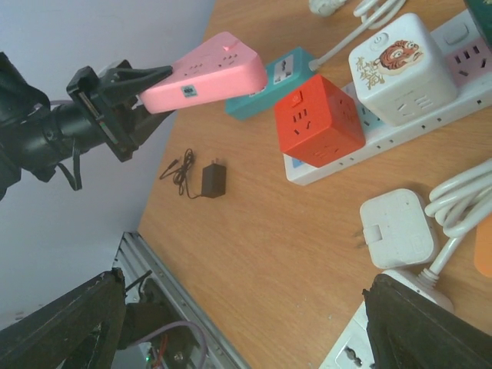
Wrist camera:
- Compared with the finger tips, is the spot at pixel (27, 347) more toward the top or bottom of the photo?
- bottom
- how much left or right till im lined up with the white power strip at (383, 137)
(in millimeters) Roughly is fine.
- 126 millimeters right
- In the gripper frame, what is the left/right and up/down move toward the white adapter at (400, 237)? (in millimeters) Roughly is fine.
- 132 millimeters right and 82 millimeters down
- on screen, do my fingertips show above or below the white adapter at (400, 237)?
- below
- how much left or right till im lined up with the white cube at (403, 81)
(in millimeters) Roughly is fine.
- 111 millimeters right
